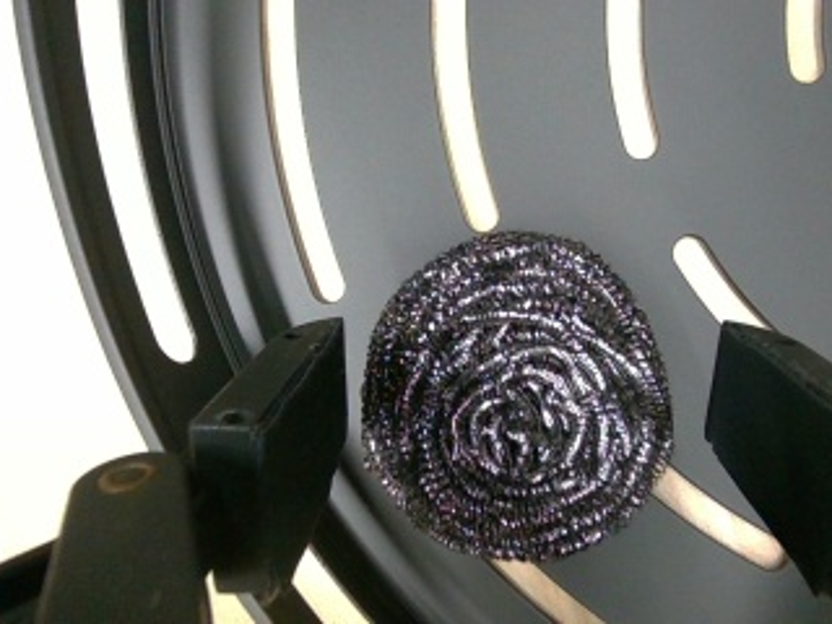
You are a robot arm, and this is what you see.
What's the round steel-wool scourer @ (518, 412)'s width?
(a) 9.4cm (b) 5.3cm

b

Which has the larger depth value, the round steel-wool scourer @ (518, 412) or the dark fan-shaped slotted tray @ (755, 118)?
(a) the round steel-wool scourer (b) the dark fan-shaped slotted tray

b

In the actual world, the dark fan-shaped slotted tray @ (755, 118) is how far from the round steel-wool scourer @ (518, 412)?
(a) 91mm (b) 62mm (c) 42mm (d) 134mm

a

